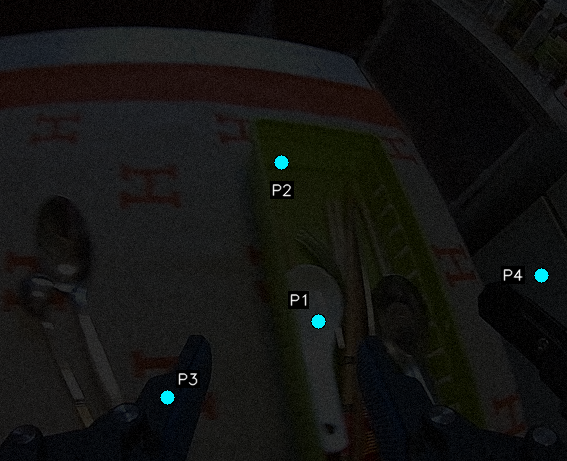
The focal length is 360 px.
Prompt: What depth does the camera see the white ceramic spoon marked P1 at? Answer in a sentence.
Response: Relative to the camera, the white ceramic spoon marked P1 sits at a depth of 22.3 cm.

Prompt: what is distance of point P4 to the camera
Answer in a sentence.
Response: In camera coordinates, point P4 has a depth of 51.6 cm.

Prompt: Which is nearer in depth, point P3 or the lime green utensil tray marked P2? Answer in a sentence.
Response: When point P3 and the lime green utensil tray marked P2 are compared by distance to the camera, the closer is point P3.

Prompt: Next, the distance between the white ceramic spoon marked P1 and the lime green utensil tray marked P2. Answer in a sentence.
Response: Taking depth into account, the white ceramic spoon marked P1 and the lime green utensil tray marked P2 are 14.8 cm apart.

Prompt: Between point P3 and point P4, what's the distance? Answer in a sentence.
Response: A string stretched from point P3 to point P4 would measure 65.4 cm.

